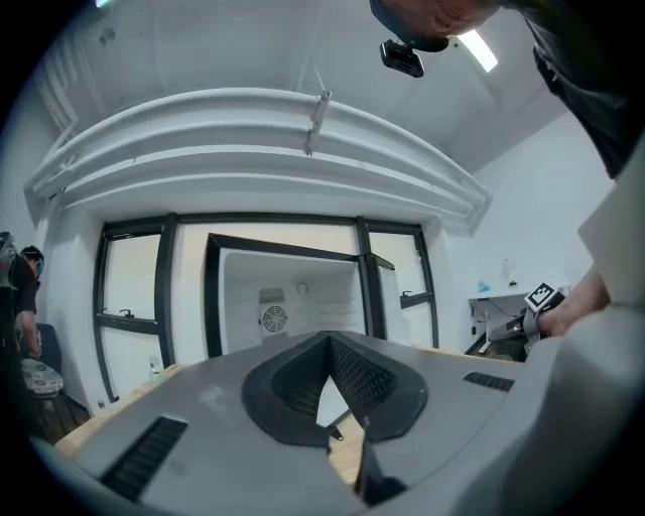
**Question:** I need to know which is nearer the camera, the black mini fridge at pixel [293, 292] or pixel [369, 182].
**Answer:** Comparing the black mini fridge at pixel [293, 292] with pixel [369, 182], the nearer to the camera is the black mini fridge at pixel [293, 292].

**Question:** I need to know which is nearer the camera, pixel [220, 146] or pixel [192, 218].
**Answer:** Comparing pixel [220, 146] with pixel [192, 218], the nearer to the camera is pixel [220, 146].

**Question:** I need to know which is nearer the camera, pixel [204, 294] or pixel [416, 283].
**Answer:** Comparing pixel [204, 294] with pixel [416, 283], the nearer to the camera is pixel [204, 294].

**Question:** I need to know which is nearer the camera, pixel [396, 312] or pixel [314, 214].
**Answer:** Comparing pixel [396, 312] with pixel [314, 214], the nearer to the camera is pixel [396, 312].

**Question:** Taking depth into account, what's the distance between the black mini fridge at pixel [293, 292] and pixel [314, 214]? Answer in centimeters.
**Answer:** The distance from the black mini fridge at pixel [293, 292] to pixel [314, 214] is 92.8 cm.

